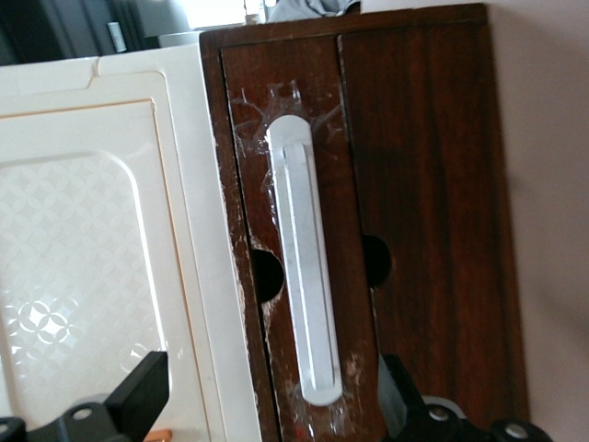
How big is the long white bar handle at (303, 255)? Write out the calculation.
Actual size ≈ 21.5 cm
Edges: (286, 115), (322, 405)
Apparent size = √((322 - 286)² + (405 - 115)²) = 292 px
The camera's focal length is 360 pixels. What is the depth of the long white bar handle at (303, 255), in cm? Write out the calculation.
Distance from the camera = focal length × actual size / apparent size = 360 × 21.5 / 292 = 26.5 cm
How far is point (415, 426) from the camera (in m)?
0.097
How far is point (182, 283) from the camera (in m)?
0.267
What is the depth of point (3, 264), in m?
0.258
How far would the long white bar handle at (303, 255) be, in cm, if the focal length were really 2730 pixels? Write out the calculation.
Distance from the camera = focal length × actual size / apparent size = 2730 × 21.5 / 292 = 201.0 cm
